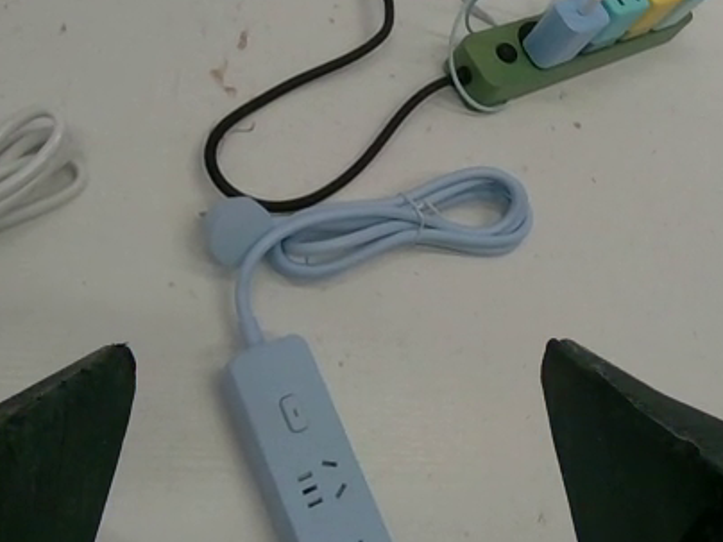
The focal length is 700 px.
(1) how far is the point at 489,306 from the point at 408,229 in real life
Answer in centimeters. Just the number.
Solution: 7.4
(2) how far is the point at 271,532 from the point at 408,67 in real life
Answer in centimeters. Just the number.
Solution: 31.4
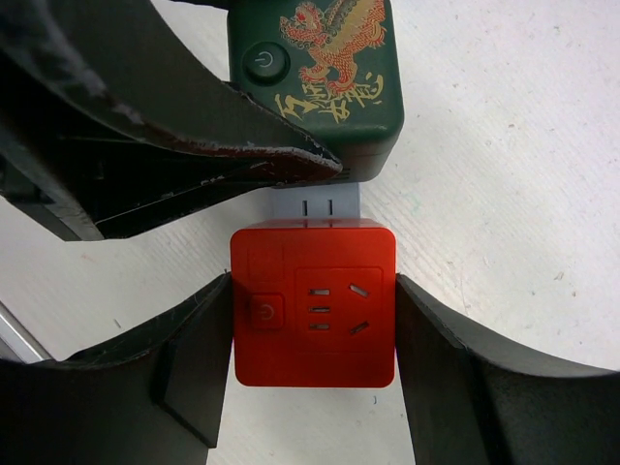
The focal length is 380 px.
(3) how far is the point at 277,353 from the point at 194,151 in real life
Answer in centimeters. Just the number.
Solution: 8.6
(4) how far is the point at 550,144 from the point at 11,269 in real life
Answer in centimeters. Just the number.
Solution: 34.4
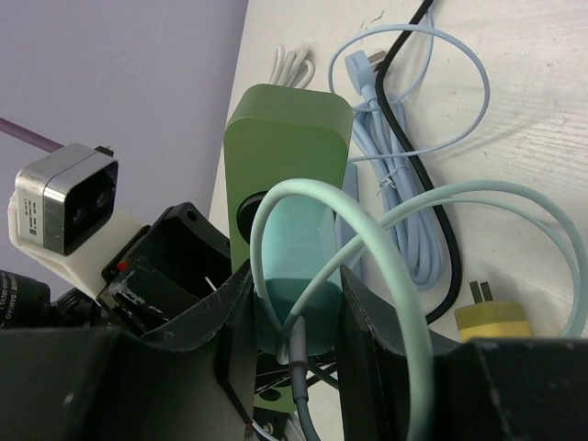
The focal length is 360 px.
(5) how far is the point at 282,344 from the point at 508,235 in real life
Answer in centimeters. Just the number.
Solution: 19.0
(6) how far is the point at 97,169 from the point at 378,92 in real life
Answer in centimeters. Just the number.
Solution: 22.7
